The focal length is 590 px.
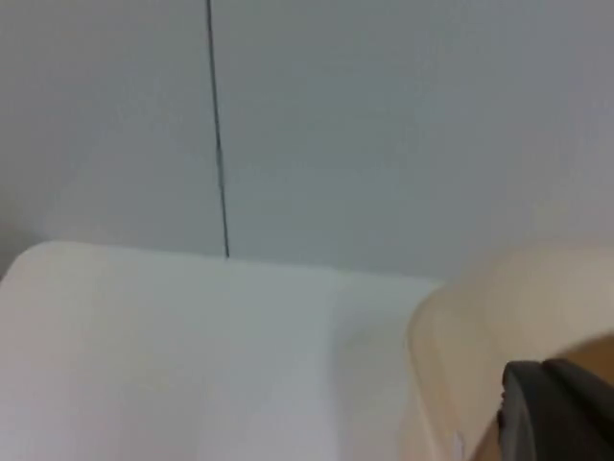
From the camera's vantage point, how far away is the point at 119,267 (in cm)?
59.6

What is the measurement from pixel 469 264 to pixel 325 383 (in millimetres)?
195

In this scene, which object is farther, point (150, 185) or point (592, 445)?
point (150, 185)

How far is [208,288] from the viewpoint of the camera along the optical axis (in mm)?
582

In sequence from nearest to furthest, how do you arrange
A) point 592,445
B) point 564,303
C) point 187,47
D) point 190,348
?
point 592,445 → point 564,303 → point 187,47 → point 190,348

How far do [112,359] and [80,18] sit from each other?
0.911 feet

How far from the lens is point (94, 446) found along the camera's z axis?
457 millimetres

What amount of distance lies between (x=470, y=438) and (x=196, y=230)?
1.187 ft

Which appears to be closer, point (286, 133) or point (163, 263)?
point (286, 133)

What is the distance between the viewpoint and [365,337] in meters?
0.552

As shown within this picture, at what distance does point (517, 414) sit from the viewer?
10.8cm

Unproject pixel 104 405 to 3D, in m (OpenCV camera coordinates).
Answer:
(-0.168, 0.134, 0.483)

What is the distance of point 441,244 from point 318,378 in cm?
18.0

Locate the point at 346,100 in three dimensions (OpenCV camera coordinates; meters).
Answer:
(0.028, -0.111, 0.463)

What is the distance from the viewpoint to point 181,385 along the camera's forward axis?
0.501 meters

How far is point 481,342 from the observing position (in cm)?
31.9

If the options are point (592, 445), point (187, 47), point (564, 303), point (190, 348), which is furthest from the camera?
point (190, 348)

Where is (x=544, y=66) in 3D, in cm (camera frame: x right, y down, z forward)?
(16.9, -12.6, 42.8)

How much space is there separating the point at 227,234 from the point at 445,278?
228 mm

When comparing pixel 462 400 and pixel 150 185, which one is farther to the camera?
pixel 150 185

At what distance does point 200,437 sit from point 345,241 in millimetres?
228

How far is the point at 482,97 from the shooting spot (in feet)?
1.482

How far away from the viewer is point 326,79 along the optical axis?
1.476ft
